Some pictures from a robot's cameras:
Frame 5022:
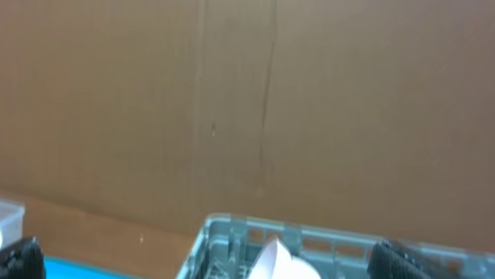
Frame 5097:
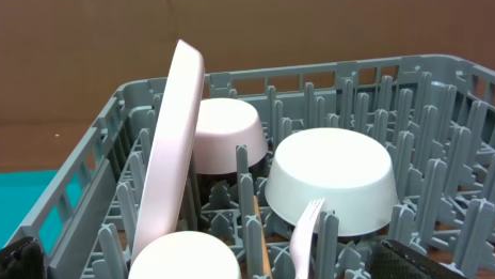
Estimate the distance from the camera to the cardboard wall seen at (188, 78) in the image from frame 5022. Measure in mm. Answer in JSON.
{"answer_mm": 683}

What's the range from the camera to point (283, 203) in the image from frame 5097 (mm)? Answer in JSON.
{"answer_mm": 300}

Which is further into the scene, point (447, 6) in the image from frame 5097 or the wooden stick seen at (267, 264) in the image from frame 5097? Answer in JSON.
{"answer": "point (447, 6) in the image from frame 5097"}

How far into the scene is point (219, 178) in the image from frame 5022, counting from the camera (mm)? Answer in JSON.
{"answer_mm": 712}

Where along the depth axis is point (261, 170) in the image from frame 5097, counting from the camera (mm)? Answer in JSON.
{"answer_mm": 397}

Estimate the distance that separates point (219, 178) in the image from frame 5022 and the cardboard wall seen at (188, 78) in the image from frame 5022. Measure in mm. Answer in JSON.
{"answer_mm": 211}

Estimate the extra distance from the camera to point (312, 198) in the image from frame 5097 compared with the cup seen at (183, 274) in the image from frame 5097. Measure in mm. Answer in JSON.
{"answer_mm": 116}

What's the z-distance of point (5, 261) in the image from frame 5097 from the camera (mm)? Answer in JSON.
{"answer_mm": 73}

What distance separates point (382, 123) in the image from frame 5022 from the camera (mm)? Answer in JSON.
{"answer_mm": 615}

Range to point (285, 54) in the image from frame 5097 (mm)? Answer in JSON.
{"answer_mm": 574}

